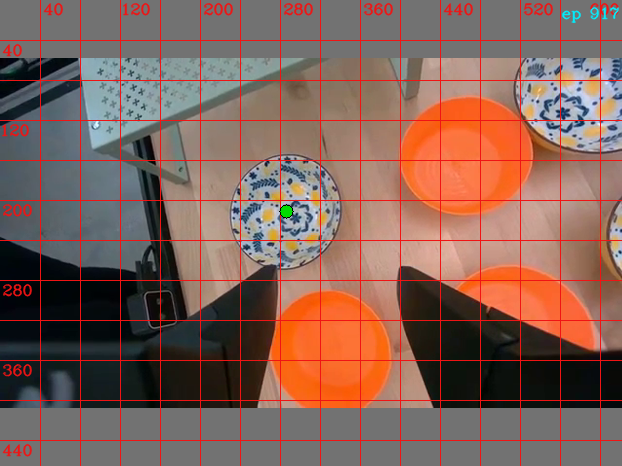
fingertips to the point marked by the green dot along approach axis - 11 inches
